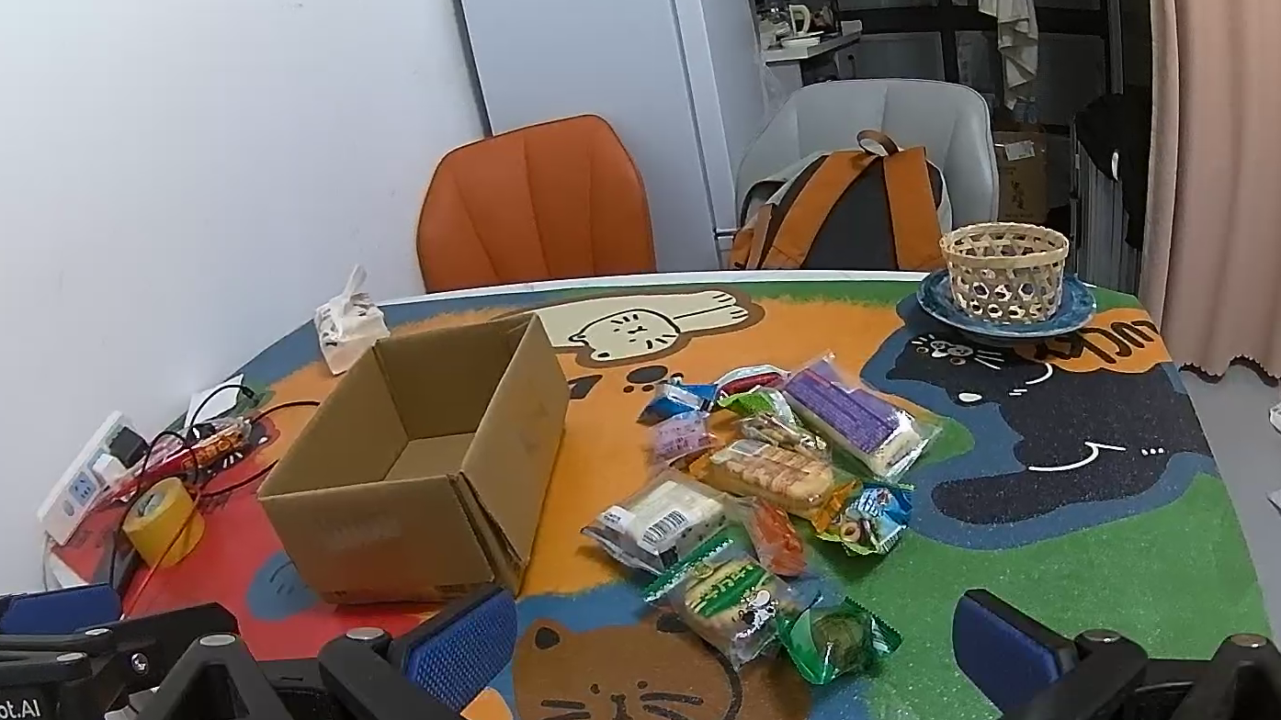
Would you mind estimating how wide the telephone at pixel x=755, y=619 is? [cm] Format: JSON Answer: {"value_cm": null}
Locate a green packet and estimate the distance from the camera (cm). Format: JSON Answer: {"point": [836, 638], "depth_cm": 30.1}
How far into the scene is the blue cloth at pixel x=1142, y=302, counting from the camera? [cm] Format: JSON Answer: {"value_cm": null}
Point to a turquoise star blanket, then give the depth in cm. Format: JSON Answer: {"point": null, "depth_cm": null}
